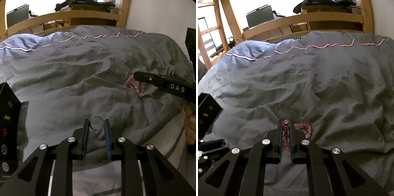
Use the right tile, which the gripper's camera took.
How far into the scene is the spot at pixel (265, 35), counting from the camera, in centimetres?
159.6 cm
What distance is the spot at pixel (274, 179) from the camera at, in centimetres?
10.5 cm
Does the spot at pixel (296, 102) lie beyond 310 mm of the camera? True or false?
false
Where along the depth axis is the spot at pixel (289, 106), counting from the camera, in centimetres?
18.4 cm
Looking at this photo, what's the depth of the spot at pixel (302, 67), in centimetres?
23.3 cm
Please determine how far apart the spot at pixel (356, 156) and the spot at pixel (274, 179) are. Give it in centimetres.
12.1 cm
